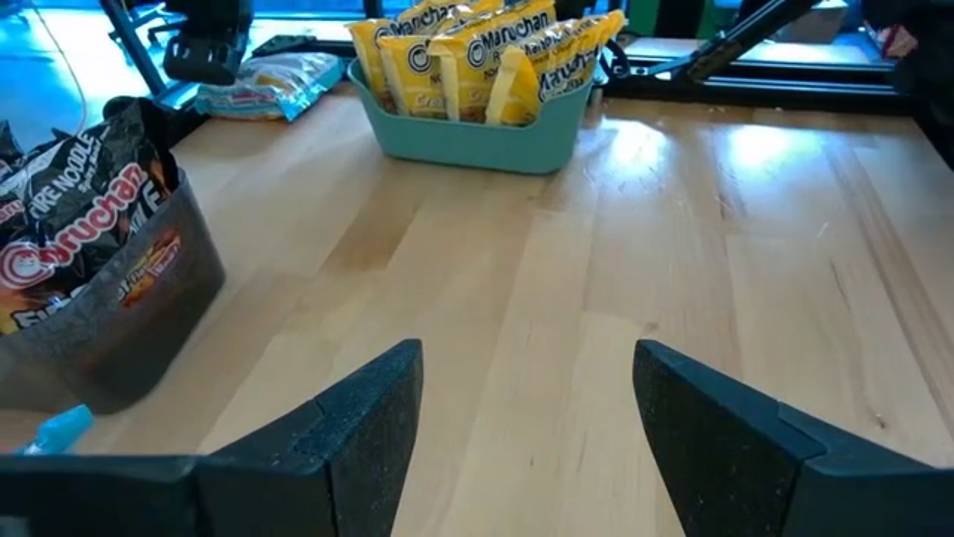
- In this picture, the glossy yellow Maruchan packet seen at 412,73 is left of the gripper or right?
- To bring the tool in line with the glossy yellow Maruchan packet seen at 412,73, nudge it left.
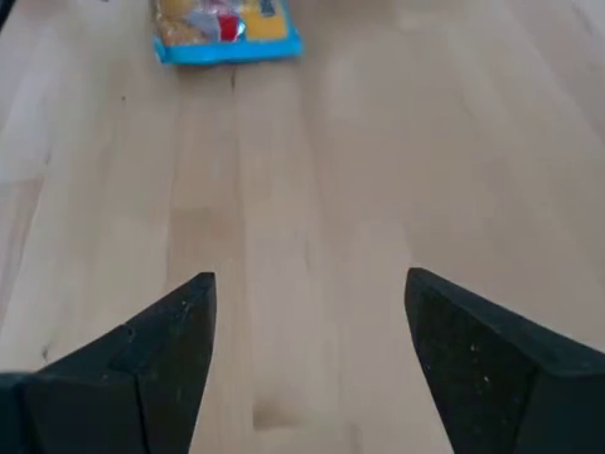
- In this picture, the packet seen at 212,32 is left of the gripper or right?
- To bring the tool in line with the packet seen at 212,32, nudge it left.
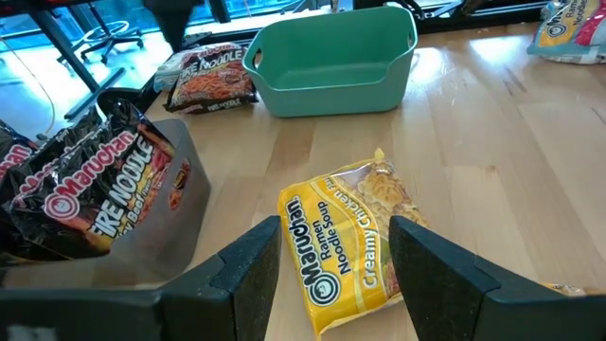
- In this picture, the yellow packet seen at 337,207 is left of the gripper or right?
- To bring the tool in line with the yellow packet seen at 337,207, nudge it right.
